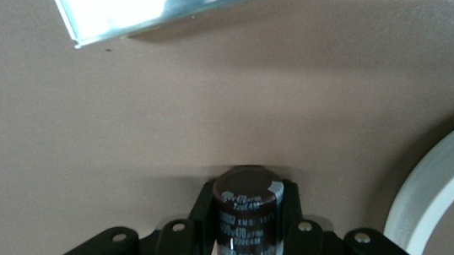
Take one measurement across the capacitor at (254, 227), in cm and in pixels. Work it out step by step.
Physical span ≈ 2.4 cm
Opposite edges: (219, 227), (277, 227)
Span in the image = 277 − 219 = 58 px
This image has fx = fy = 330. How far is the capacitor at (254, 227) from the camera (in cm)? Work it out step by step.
Distance from the camera = focal length × physical span ÷ span in the image = 330 × 2.4 ÷ 58 = 13.7 cm
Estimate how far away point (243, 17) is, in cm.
13.8
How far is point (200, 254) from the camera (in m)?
0.12
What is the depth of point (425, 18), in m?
0.14
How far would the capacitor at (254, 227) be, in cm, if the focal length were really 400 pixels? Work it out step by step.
Distance from the camera = focal length × physical span ÷ span in the image = 400 × 2.4 ÷ 58 = 16.6 cm
